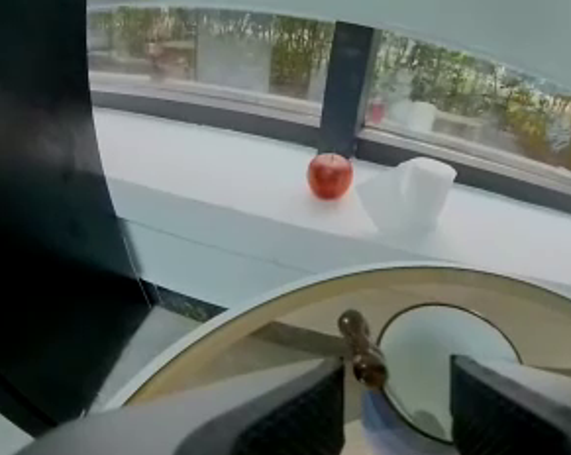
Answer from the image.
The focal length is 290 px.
[request] Give me the range from the camera to the red apple.
[reply] It's roughly 49.2 centimetres from the lens.
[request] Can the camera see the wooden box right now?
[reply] No
[request] white container visible?
[reply] Yes
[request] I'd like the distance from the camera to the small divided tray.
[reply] I can't see the small divided tray here.
